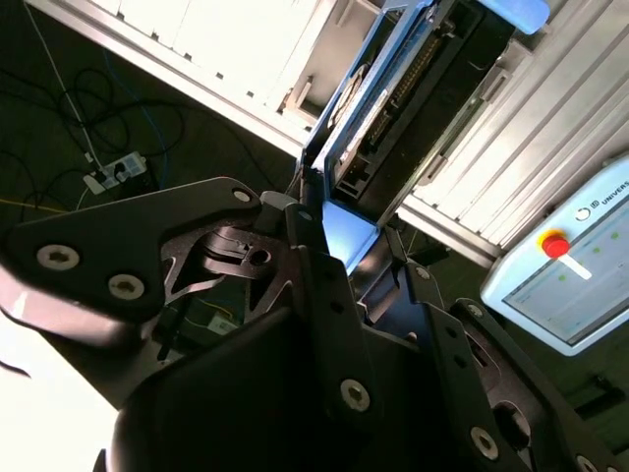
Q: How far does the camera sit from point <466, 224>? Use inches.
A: approximately 21.1 inches
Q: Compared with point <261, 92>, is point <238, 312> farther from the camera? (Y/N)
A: Y
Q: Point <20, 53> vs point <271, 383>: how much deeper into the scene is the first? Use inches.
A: approximately 44.4 inches
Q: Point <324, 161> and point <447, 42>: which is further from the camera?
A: point <324, 161>
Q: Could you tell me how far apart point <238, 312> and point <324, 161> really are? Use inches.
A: approximately 63.0 inches
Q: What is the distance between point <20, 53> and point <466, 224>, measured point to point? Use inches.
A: approximately 55.6 inches
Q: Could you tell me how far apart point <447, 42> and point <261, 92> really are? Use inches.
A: approximately 14.6 inches
